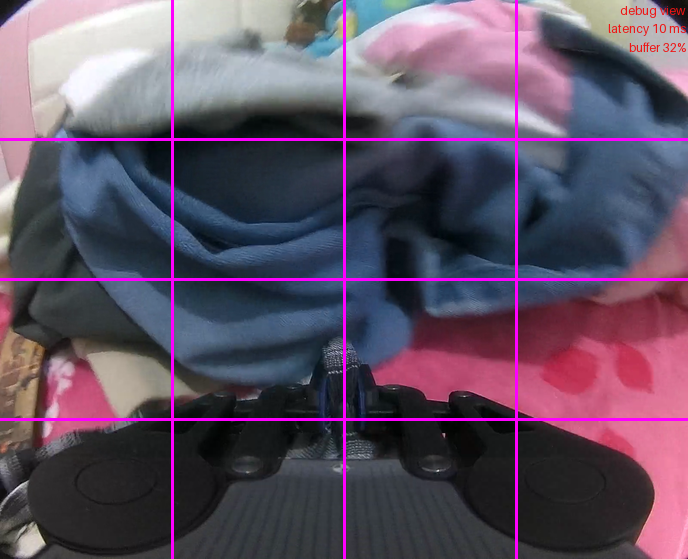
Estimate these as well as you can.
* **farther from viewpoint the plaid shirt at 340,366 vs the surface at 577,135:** surface at 577,135
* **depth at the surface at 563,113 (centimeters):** 15
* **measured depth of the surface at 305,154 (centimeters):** 12
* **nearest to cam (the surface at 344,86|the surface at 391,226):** surface at 344,86
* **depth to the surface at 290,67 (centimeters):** 10
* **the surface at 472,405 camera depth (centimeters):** 8
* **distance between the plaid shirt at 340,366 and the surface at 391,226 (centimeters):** 8
